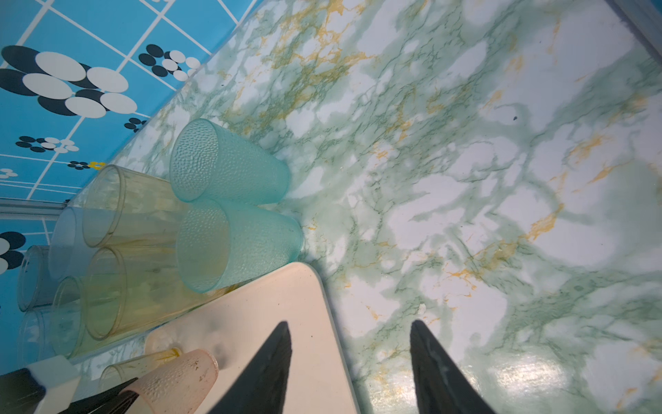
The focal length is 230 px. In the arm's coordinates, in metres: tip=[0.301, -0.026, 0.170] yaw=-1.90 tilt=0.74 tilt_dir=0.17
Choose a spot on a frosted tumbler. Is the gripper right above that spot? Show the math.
Frosted tumbler: at (219, 166)
Spot straight below the gripper: (409, 277)
Gap right in the picture ≈ -0.150 m
Gap up in the picture ≈ 0.101 m
Picture right, in the arm's axes = (cos(yaw), sin(yaw)) = (cos(-1.90), sin(-1.90)) = (-0.323, -0.946)
Picture up, in the arm's axes = (-sin(yaw), cos(yaw)) = (0.946, -0.323)
Move = gap right × picture right + gap up × picture up = -0.150 × (-0.323, -0.946) + 0.101 × (0.946, -0.323) = (0.144, 0.109) m
New position = tip + move = (0.301, -0.026) + (0.144, 0.109) = (0.445, 0.083) m
Distance to move = √(0.144² + 0.109²) = 0.181 m
Lined up (within 0.02 m)? 0.181 ≥ 0.02, so no
